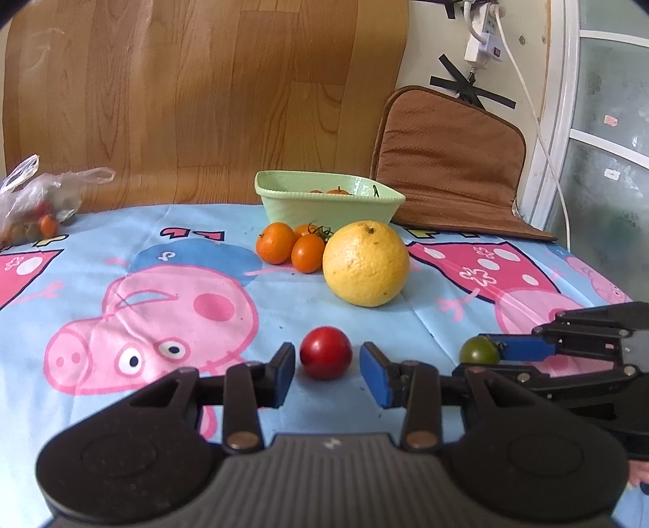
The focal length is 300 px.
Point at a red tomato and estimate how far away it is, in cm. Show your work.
Position in the image: (325, 352)
Opposite edges: (321, 326), (330, 380)
Span in the image = √((330 − 321)² + (380 − 326)²) = 55 px
Actual span ≈ 2.9 cm
Depth = focal length × actual span ÷ span in the image = 300 × 2.9 ÷ 55 = 15.8 cm
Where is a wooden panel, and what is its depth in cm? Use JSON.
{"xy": [203, 94], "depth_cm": 36.0}
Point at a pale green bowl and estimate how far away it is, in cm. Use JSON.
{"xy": [325, 205], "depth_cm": 30.0}
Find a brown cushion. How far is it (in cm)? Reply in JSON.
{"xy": [450, 163], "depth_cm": 51.0}
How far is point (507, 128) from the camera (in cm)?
50.1
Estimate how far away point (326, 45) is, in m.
0.354
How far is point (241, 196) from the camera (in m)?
0.450
